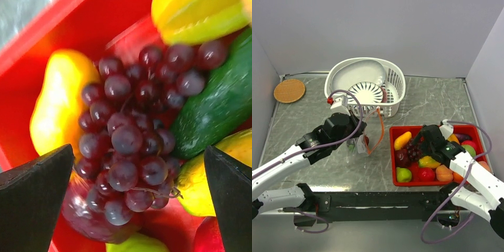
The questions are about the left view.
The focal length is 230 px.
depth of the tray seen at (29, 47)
About 18.4 centimeters
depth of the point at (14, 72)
About 21.0 centimeters
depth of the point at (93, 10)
About 17.1 centimeters
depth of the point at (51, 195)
About 12.2 centimeters
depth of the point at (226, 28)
About 14.6 centimeters
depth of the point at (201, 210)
About 17.5 centimeters
